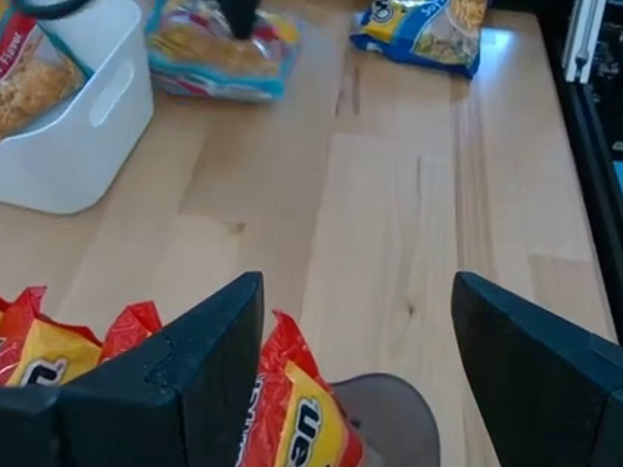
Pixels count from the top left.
Question: To move the white container near x=47, y=173 off the picture by the shortest route, should it be slid right or left?
Answer: Left.

Question: Would shoving the white container near x=47, y=173 leftward bring it closer to the middle of the picture?
Answer: No.

